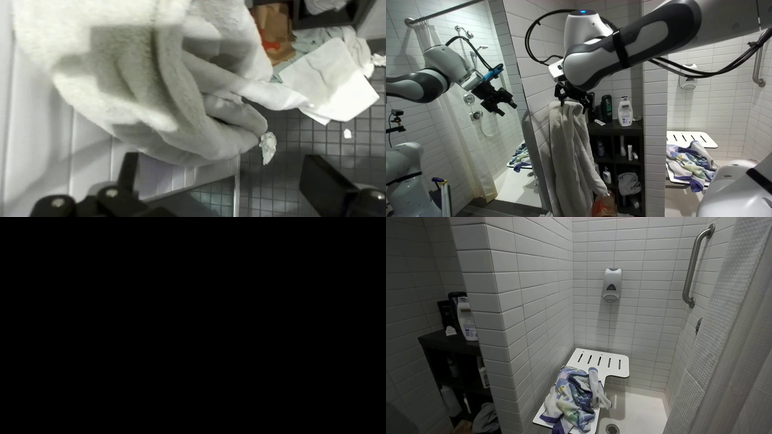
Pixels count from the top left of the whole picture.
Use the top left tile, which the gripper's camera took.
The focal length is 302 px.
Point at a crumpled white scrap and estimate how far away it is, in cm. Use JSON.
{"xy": [268, 147], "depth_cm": 143.2}
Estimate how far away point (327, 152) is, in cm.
133.1
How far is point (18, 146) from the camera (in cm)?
23.8
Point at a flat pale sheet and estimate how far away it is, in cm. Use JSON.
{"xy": [338, 80], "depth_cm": 125.5}
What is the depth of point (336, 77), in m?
1.255
